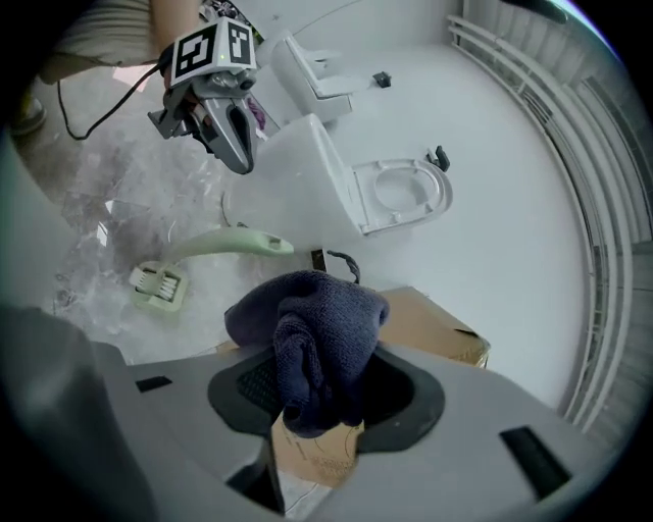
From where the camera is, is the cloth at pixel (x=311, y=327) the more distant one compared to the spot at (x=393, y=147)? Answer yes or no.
no
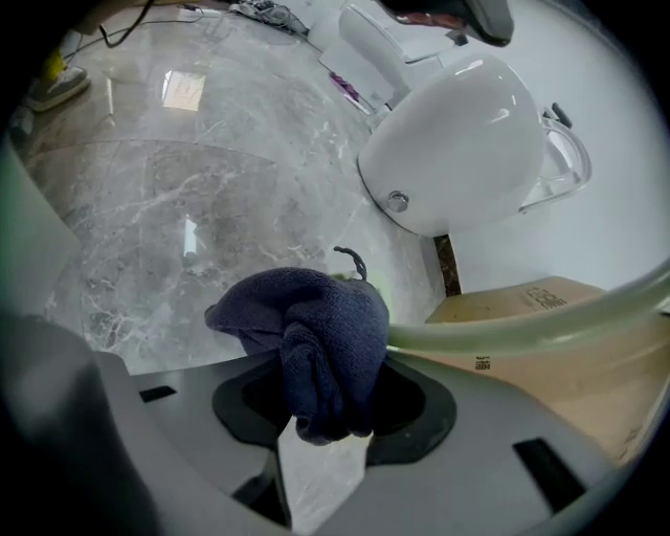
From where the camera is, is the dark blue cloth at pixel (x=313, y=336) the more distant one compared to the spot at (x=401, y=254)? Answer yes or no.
no
